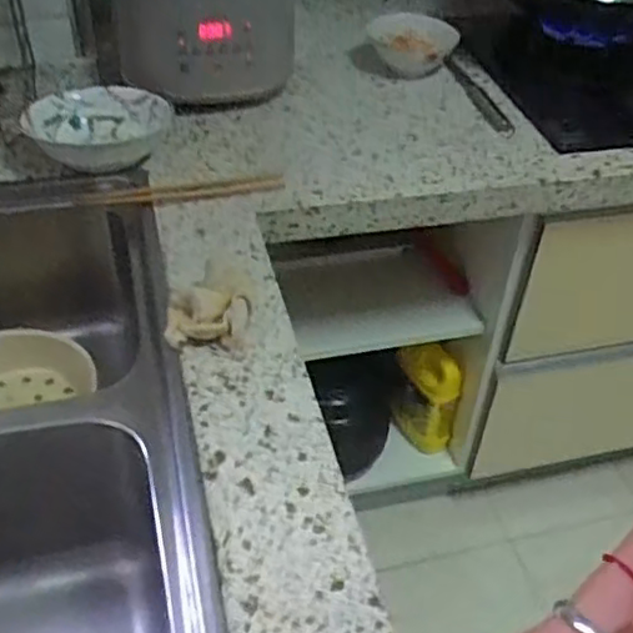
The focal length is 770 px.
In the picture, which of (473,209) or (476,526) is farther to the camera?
(476,526)

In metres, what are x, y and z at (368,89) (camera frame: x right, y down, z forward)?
(0.075, -0.324, 1.086)

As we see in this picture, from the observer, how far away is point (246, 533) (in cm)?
56.8

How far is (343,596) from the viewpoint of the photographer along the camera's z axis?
534 mm

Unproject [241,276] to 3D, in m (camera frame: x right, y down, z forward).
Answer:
(-0.071, -0.038, 0.727)

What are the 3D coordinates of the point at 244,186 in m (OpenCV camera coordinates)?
(-0.084, -0.151, 0.890)

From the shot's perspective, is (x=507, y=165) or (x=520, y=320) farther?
(x=520, y=320)

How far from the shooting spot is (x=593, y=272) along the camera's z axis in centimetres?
114.6

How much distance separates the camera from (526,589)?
1433 millimetres

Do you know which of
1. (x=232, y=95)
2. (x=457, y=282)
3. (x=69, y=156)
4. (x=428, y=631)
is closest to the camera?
(x=69, y=156)

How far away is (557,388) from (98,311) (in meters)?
0.779

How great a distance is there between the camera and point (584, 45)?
1098mm

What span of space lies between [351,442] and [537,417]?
333 millimetres

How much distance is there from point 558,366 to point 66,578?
2.756ft

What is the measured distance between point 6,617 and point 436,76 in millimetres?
875

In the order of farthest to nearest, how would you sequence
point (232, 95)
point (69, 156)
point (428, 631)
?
point (428, 631) > point (232, 95) > point (69, 156)

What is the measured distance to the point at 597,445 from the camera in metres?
1.438

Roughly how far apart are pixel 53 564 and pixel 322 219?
458 mm

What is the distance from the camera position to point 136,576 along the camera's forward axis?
0.741 meters

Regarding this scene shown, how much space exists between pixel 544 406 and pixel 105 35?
914mm

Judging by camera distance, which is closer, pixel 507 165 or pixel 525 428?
pixel 507 165

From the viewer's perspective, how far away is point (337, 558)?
1.827ft

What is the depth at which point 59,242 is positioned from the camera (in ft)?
2.923
